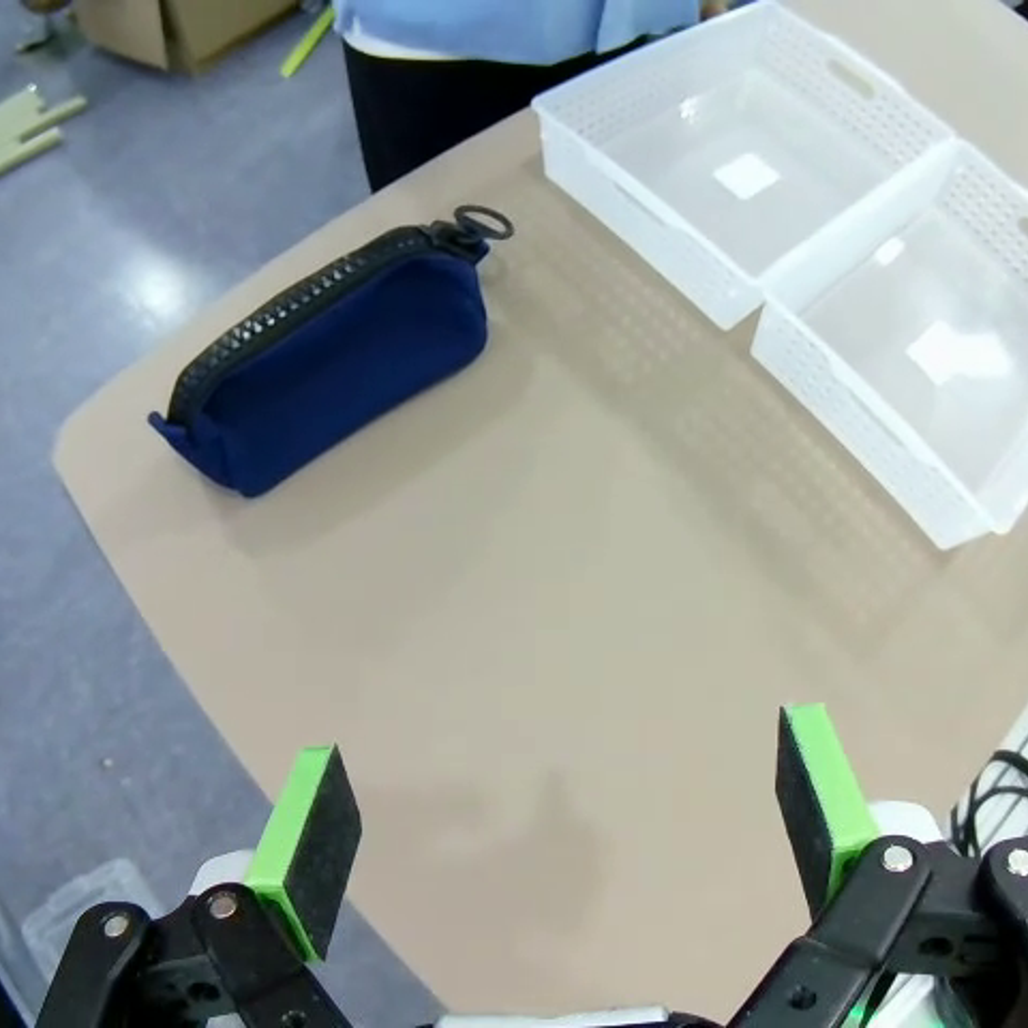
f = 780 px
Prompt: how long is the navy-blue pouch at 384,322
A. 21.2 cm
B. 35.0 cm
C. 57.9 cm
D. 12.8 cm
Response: A

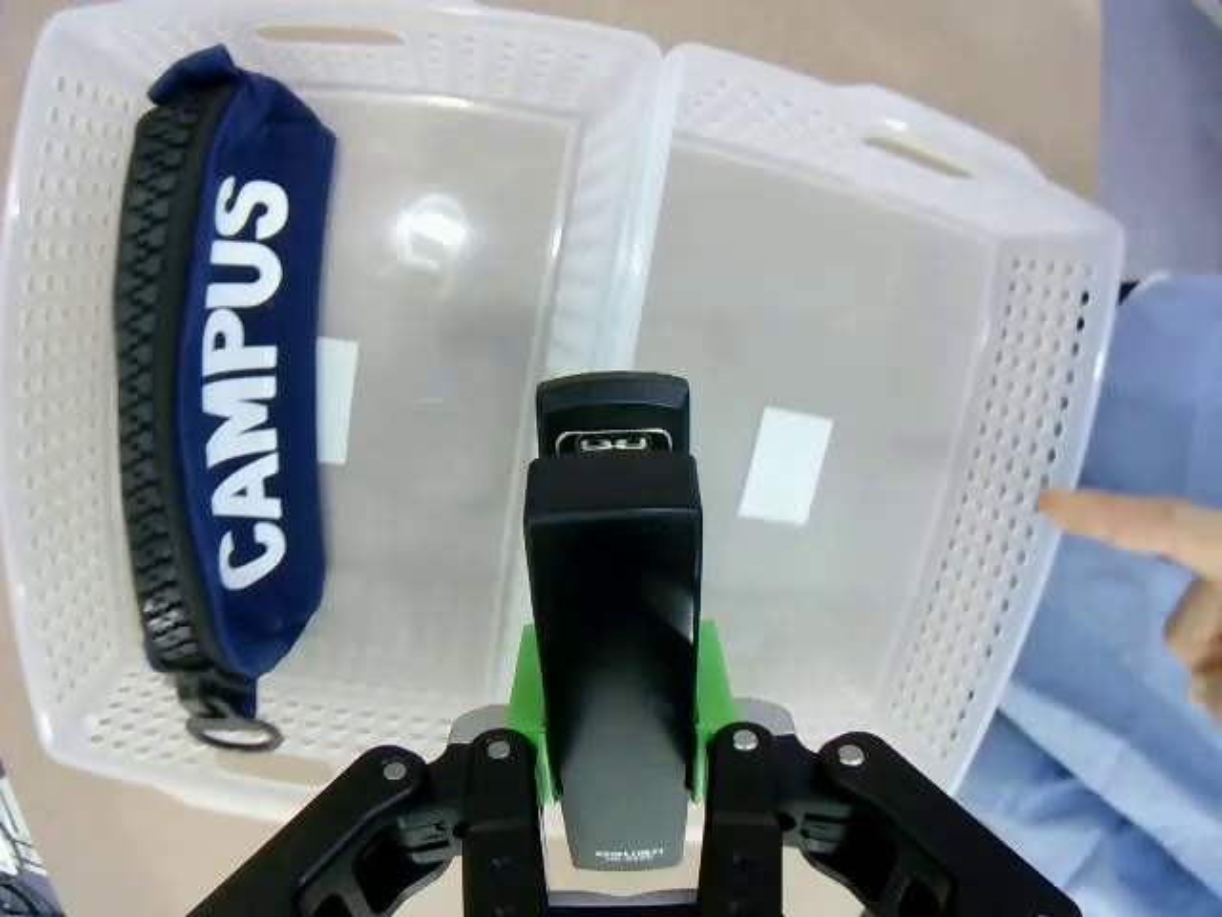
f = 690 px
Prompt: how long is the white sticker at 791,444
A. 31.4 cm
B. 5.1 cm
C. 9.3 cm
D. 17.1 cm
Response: B

